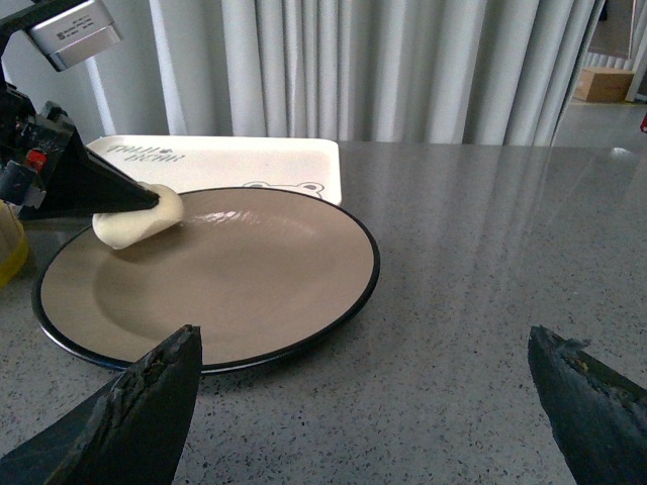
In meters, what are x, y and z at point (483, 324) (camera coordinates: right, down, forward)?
(0.117, 0.057, 0.294)

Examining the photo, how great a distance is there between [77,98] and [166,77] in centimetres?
21.3

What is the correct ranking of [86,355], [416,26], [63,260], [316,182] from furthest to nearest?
1. [416,26]
2. [316,182]
3. [63,260]
4. [86,355]

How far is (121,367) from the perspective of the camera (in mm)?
188

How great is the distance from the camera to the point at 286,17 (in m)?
0.596

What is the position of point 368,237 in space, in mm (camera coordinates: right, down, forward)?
(34, -7, 304)

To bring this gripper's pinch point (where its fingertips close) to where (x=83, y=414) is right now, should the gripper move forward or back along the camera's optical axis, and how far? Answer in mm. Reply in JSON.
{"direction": "back", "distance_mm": 33}

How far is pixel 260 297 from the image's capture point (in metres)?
0.300

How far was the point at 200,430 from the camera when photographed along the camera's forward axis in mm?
215

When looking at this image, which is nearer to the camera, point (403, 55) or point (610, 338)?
point (610, 338)

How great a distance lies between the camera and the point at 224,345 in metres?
0.215

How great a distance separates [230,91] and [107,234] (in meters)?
0.457

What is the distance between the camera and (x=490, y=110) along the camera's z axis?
0.688 metres

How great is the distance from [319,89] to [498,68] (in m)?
0.292

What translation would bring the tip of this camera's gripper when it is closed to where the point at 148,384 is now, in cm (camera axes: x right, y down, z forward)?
(-4.1, 0.3, -2.5)

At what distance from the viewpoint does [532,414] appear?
0.743 feet

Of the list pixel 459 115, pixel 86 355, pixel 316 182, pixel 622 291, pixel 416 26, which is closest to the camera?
pixel 86 355

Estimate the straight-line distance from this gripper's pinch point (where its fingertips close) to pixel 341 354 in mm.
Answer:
172

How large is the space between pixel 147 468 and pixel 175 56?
0.674 meters

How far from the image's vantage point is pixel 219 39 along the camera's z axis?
2.115 feet

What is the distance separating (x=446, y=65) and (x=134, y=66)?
0.515m

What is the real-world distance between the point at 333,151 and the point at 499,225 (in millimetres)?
282

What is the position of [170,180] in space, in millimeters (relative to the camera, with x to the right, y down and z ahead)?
(-203, -89, 530)

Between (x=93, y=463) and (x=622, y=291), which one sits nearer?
(x=93, y=463)

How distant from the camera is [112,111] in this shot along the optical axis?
2.184 ft

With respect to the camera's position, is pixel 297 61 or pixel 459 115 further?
pixel 459 115

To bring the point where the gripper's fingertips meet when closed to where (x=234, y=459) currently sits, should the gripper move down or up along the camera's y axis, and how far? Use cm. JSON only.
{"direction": "down", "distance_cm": 8.5}
